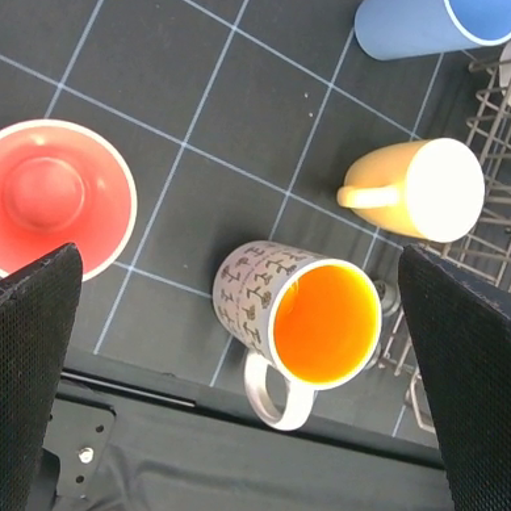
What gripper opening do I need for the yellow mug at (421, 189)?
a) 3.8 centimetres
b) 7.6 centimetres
b
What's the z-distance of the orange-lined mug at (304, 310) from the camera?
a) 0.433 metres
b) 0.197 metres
a
